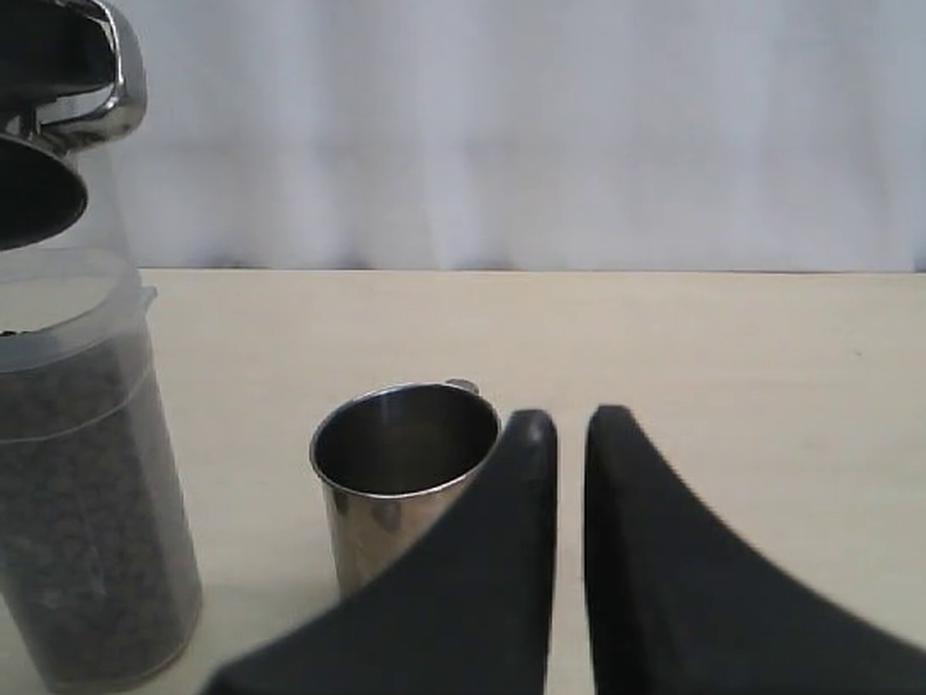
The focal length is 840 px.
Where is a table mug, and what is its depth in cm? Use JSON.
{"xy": [401, 447], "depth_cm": 41.2}
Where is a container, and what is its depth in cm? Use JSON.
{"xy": [99, 581], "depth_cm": 33.6}
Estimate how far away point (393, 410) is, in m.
0.404
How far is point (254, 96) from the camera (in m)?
0.707
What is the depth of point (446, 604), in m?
0.067
